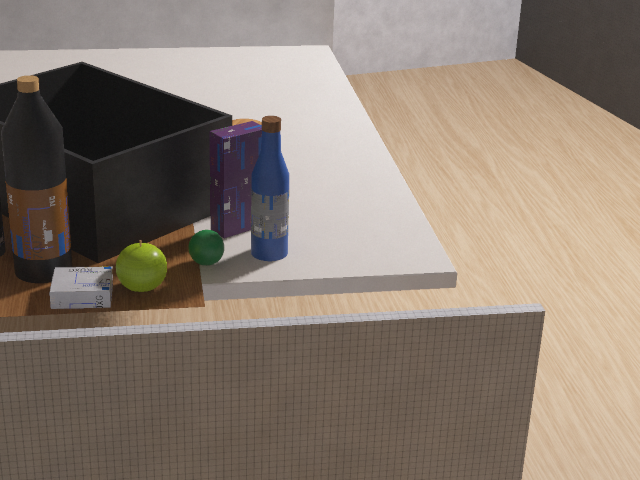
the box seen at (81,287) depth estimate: 1.68 m
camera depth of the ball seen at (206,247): 1.78 m
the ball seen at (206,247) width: 0.05 m
